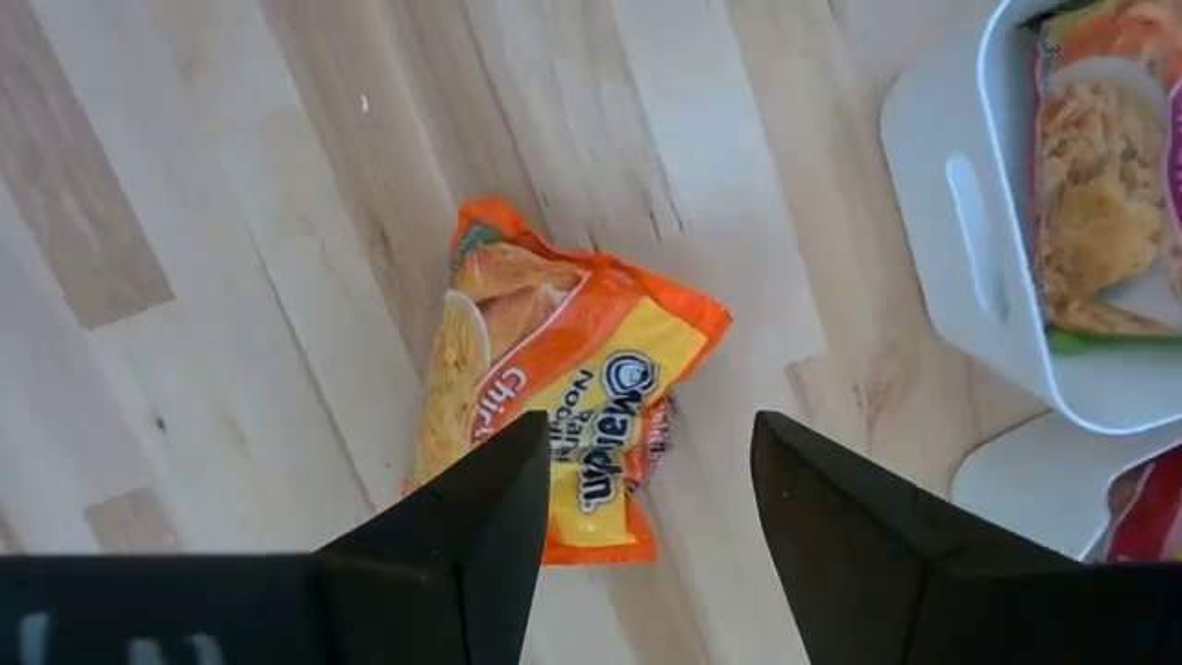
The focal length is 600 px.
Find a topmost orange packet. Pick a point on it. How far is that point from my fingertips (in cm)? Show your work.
Where the fingertips would meet: pixel (655, 439), depth ~ 10.9 cm
Topmost orange packet: pixel (573, 335), depth ~ 21.9 cm
Ahead = object depth - fingertip depth = 21.9 - 10.9 = 11.0 cm
Right of the fingertips ~ -1.9 cm
Down from the fingertips ~ -1.9 cm
Straight-line distance = sqrt(ahead**2 + right**2 + down**2) = sqrt(11.0**2 + (-1.9)**2 + (-1.9)**2) = 11.3 cm
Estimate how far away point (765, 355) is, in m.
0.26
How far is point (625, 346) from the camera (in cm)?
22.2
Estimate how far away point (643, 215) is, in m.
0.25
